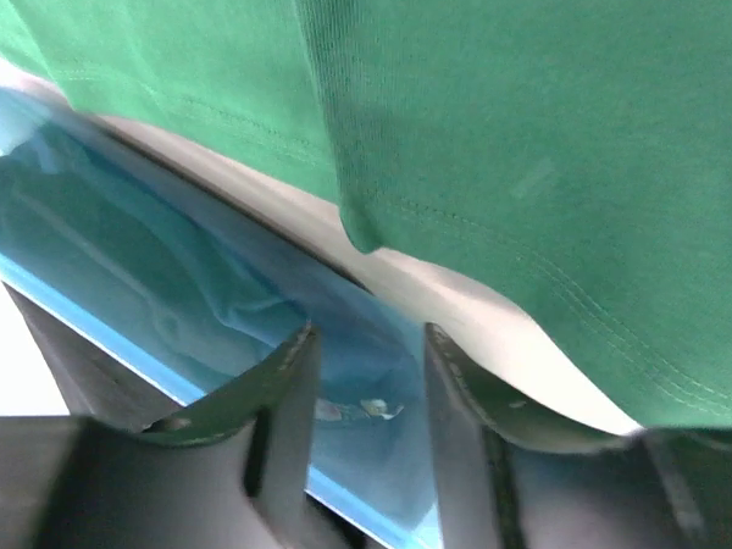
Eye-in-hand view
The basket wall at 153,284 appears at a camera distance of 16.9 centimetres.
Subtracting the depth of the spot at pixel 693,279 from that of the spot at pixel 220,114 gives 5.7 centimetres.
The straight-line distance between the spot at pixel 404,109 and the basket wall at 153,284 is 11.6 centimetres.
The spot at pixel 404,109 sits 9.9 centimetres from the camera.
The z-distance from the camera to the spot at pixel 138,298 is 16.3 centimetres.
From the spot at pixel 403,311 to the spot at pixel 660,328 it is 10.9 centimetres.
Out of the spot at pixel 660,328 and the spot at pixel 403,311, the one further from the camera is the spot at pixel 403,311.
